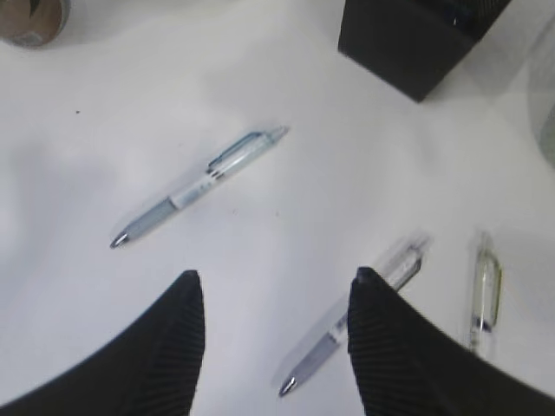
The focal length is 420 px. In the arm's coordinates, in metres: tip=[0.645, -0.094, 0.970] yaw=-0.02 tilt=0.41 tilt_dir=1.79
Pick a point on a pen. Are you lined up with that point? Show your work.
Pen: at (255, 143)
Going straight down, the gripper lands at: (295, 218)
Gap right in the picture ≈ -0.029 m
Gap up in the picture ≈ 0.053 m
Picture right, in the arm's axes = (cos(yaw), sin(yaw)) = (cos(-0.02), sin(-0.02)) = (1.000, -0.020)
Picture up, in the arm's axes = (-sin(yaw), cos(yaw)) = (0.020, 1.000)
Move = gap right × picture right + gap up × picture up = -0.029 × (1.000, -0.020) + 0.053 × (0.020, 1.000) = (-0.028, 0.054) m
Goal = tip + move = (0.645, -0.094) + (-0.028, 0.054) = (0.617, -0.040) m
Length of the move = √((-0.028)² + 0.054²) = 0.061 m
Lined up (within 0.02 m)? 0.061 ≥ 0.02, so no
